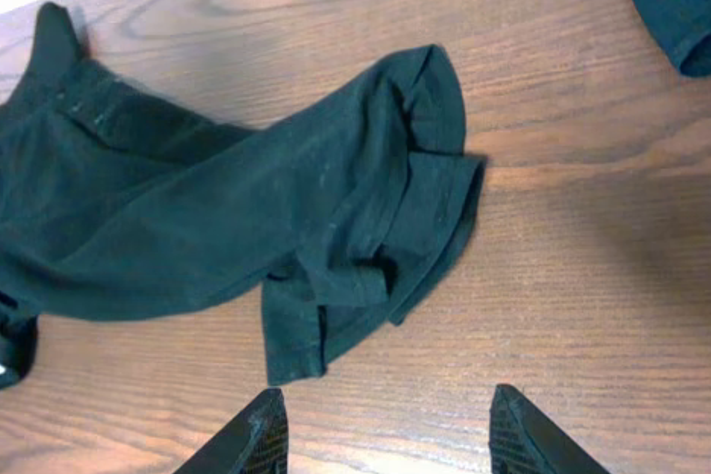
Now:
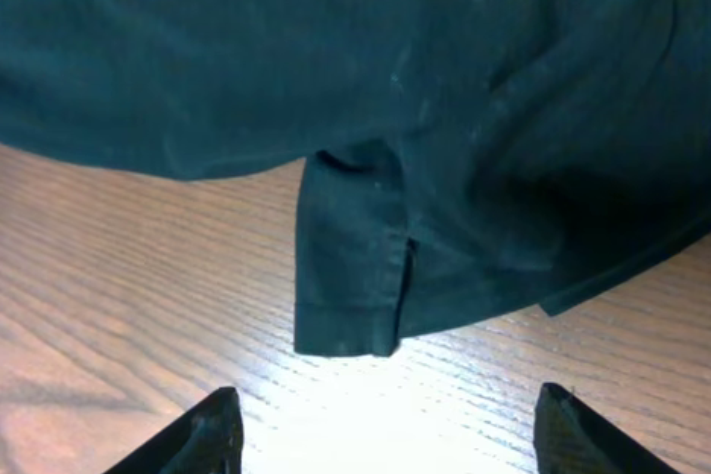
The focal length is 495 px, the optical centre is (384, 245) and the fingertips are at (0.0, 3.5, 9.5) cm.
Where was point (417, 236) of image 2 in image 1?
[321, 302]
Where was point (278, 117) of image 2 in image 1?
[244, 263]
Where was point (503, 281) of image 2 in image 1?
[368, 314]
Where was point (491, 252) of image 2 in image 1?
[354, 299]
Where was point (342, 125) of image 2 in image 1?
[268, 253]
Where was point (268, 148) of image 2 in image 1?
[237, 274]
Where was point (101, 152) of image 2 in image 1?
[150, 308]
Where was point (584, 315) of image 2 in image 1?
[415, 322]
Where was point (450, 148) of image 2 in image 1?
[316, 249]
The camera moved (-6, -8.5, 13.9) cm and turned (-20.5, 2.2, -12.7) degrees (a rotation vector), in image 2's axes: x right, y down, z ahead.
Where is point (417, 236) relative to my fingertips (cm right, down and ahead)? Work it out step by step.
Same point in image 1: (321, 302)
Lens distortion: small
Without the rotation = (321, 302) rotated by (20.5, -2.2, 12.7) degrees = (308, 105)
Shift in y = 105 - 236 = -131 px
Pixels from centre = 105 - 245 = -140 px
Depth = (focal length * move down - pixels from centre * move ahead) / shift = (495 * (-8.5) - (-140) * 13.9) / (-131) = (-4207.5 - (-1946)) / (-131) = -2261.5 / (-131) = 17.3 cm
Right of the camera = (x - centre x) * depth / focal length = (417 - 384) * 17.3 / 495 = 1.2 cm
Down from the camera = (y - centre y) * depth / focal length = (236 - 245) * 17.3 / 495 = -0.3 cm
Offset = (right, down, depth) - fingertips = (1.2, -0.3, 17.3) - (0.0, 3.5, 9.5) = (1.2, -3.8, 7.8) cm
Between the fingers? no
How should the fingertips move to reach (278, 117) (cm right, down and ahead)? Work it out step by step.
Same point in image 1: (244, 263)
Lens distortion: small
Without the rotation = (244, 263) rotated by (20.5, -2.2, 12.7) degrees = (233, 44)
Shift in y = 44 - 117 = -73 px
Pixels from centre = 44 - 245 = -201 px
Depth = (focal length * move down - pixels from centre * move ahead) / shift = (495 * (-8.5) - (-201) * 13.9) / (-73) = (-4207.5 - (-2793.9)) / (-73) = -1413.6 / (-73) = 19.4 cm
Right of the camera = (x - centre x) * depth / focal length = (278 - 384) * 19.4 / 495 = -4.2 cm
Down from the camera = (y - centre y) * depth / focal length = (117 - 245) * 19.4 / 495 = -5.0 cm
Offset = (right, down, depth) - fingertips = (-4.2, -5.0, 19.4) - (0.0, 3.5, 9.5) = (-4.2, -8.5, 9.9) cm
Between the fingers? no
